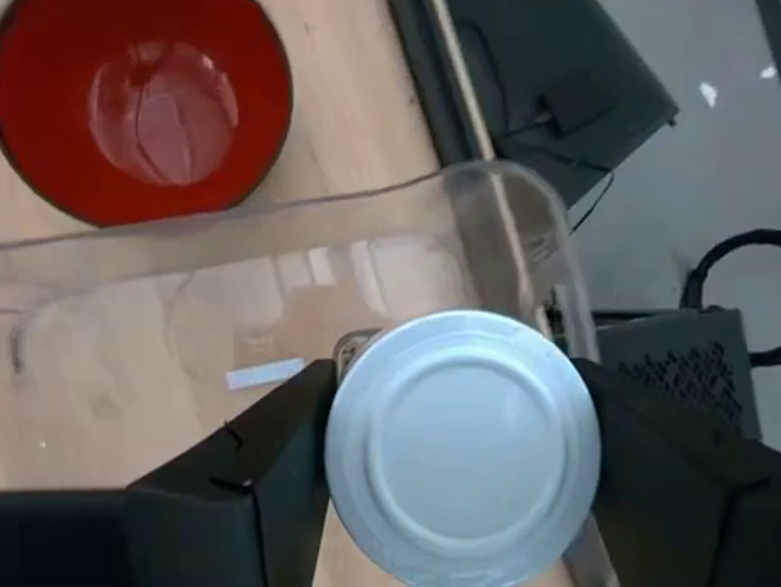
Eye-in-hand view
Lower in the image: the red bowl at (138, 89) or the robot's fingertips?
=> The robot's fingertips.
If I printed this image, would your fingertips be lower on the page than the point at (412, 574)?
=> No.
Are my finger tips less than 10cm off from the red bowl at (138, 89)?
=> No.
